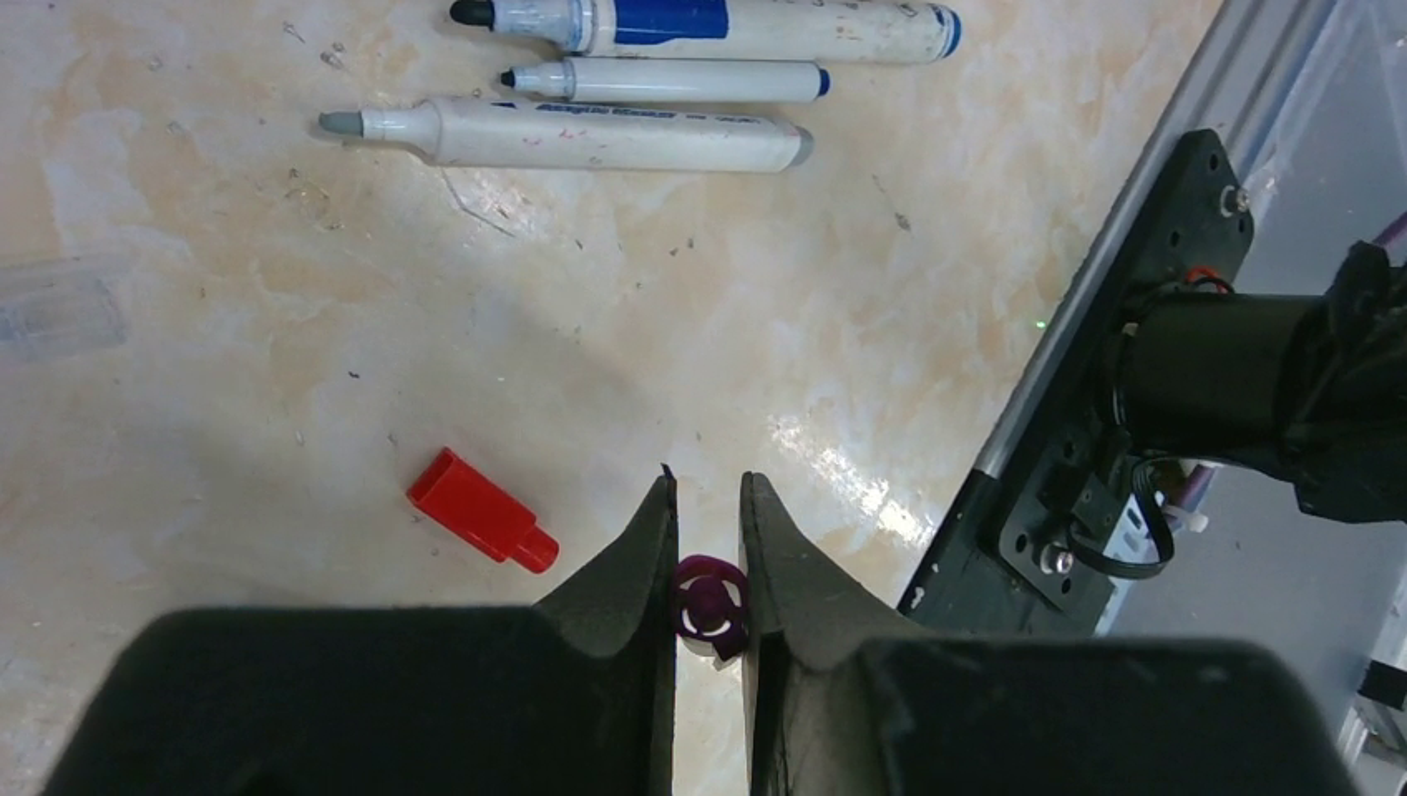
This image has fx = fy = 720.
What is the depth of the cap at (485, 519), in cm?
15.3
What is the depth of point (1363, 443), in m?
0.20
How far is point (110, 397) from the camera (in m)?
0.12
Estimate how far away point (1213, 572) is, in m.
0.37
